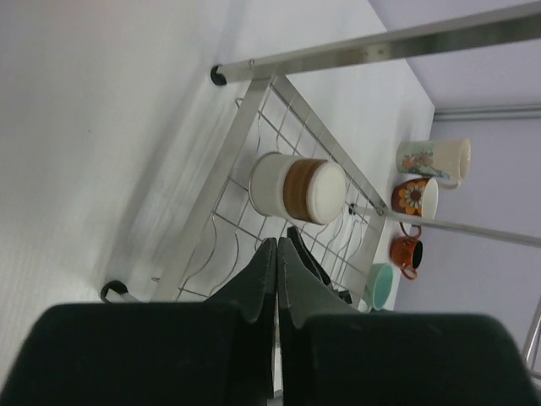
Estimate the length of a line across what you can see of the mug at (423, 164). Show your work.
Real size ≈ 16.0 cm
Edge pixels: (396, 164), (469, 164)
Apparent size = 469 − 396 = 73 px
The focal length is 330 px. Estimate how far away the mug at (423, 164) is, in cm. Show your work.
Depth = focal length × real size ÷ apparent size = 330 × 16.0 ÷ 73 = 72.3 cm
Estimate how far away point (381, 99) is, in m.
0.69
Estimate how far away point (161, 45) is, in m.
0.33
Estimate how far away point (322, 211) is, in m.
0.33
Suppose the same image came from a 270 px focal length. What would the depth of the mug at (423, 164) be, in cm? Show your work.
Depth = focal length × real size ÷ apparent size = 270 × 16.0 ÷ 73 = 59.2 cm
